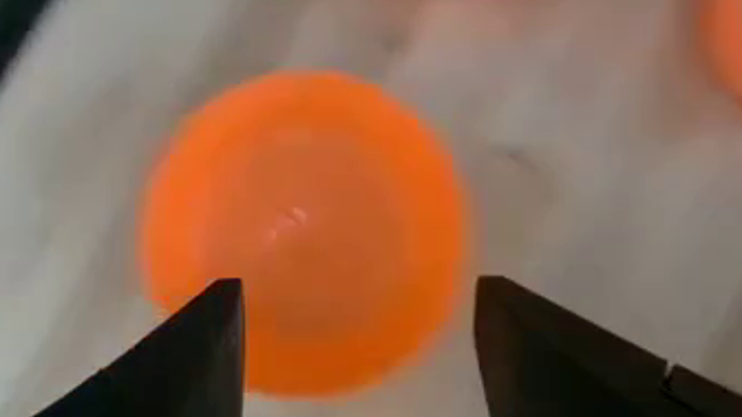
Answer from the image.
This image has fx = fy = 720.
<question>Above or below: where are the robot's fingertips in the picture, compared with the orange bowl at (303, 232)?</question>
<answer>below</answer>
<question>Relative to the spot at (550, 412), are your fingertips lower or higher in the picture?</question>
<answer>higher</answer>
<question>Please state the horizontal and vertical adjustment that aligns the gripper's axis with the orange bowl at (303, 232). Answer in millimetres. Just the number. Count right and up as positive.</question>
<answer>(-14, -63)</answer>
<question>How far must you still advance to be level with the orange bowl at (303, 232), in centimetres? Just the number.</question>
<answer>18</answer>
